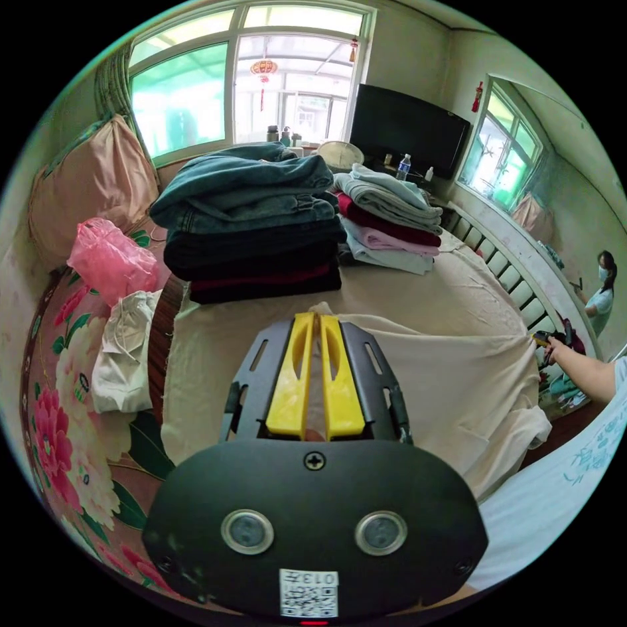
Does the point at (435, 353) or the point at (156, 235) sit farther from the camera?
the point at (156, 235)
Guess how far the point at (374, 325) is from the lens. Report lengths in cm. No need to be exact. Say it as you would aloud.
forty centimetres
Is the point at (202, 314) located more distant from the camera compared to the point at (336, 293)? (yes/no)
no
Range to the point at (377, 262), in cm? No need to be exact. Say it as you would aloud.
fifty centimetres
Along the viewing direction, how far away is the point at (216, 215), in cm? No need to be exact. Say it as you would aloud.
twenty-four centimetres
